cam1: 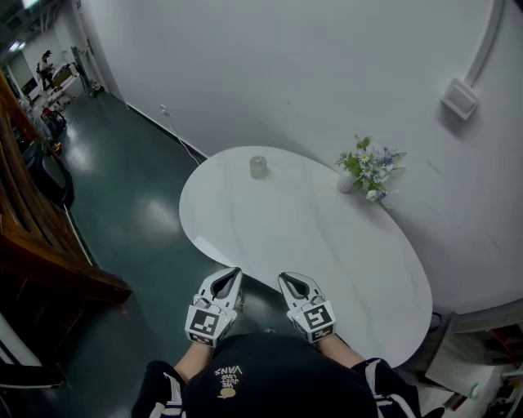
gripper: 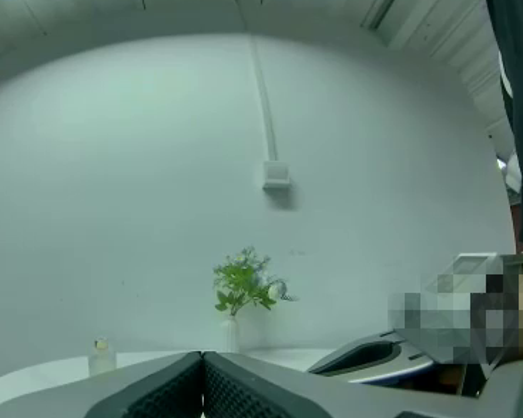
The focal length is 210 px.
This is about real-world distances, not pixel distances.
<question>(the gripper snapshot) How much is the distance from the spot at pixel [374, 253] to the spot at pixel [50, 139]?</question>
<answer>roughly 1467 mm</answer>
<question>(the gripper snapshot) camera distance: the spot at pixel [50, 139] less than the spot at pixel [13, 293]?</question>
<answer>nope</answer>
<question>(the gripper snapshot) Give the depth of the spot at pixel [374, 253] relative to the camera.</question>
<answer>roughly 850 mm</answer>
